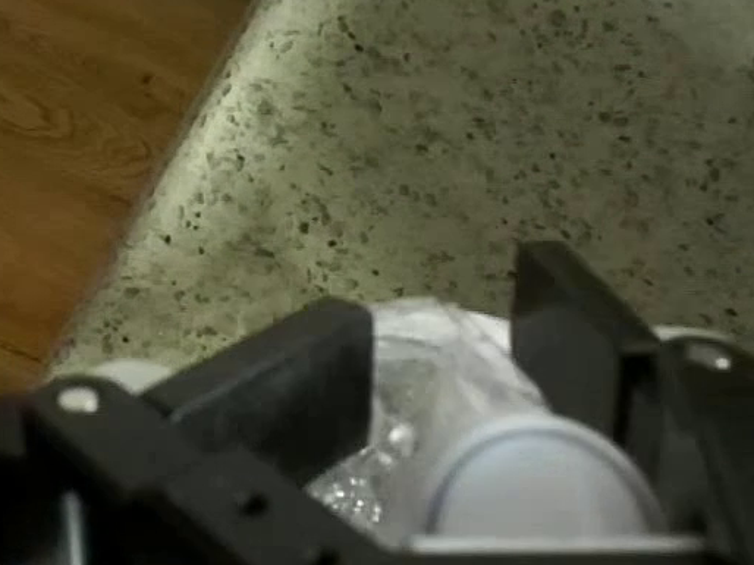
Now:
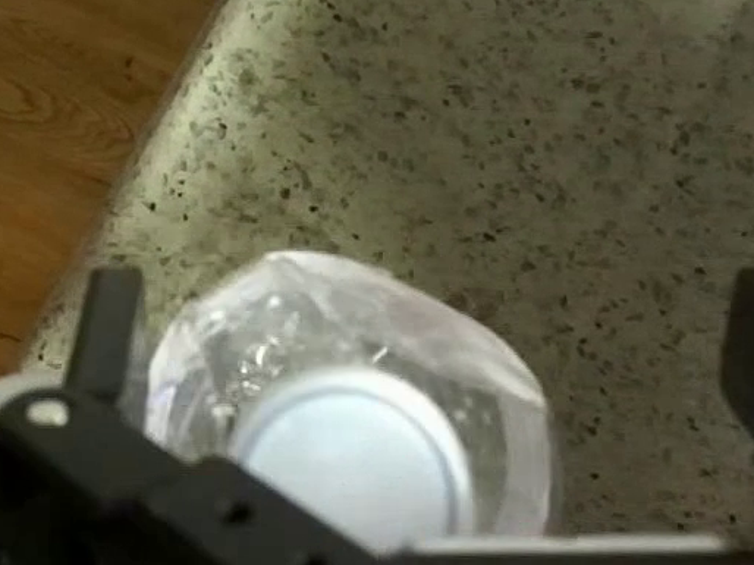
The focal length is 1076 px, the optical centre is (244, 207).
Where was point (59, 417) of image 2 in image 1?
on the gripper
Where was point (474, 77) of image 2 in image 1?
[498, 109]
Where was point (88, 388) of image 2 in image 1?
on the gripper
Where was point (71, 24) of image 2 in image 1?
[89, 40]
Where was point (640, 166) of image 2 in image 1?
[668, 202]
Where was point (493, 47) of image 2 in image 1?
[518, 79]
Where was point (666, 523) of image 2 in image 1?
out of view
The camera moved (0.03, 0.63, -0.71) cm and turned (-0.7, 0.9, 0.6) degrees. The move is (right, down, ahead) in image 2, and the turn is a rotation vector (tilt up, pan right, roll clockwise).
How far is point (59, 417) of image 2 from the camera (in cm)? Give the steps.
Same point in image 1: it moves with the camera, so can't triangulate
Depth by eye ≈ 11.5 cm
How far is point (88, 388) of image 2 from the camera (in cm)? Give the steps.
Same point in image 1: it moves with the camera, so can't triangulate
Depth by eye ≈ 12.5 cm
